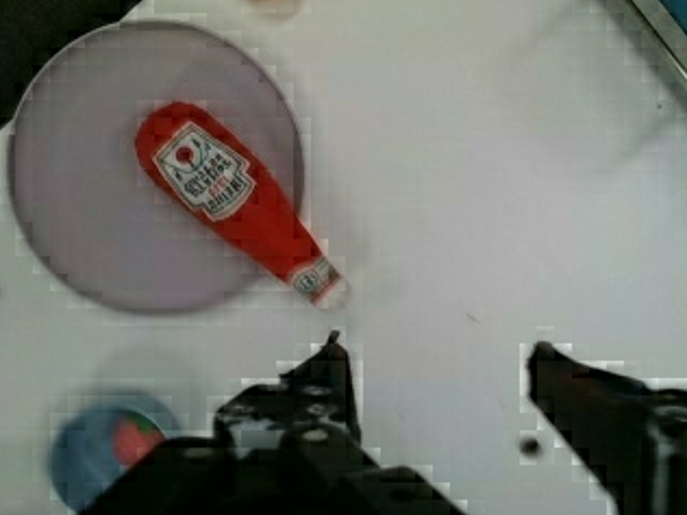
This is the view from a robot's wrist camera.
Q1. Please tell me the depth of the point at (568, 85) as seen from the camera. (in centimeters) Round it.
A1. 59

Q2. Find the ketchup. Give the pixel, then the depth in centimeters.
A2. (233, 201), 51cm

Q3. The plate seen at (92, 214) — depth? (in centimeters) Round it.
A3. 54

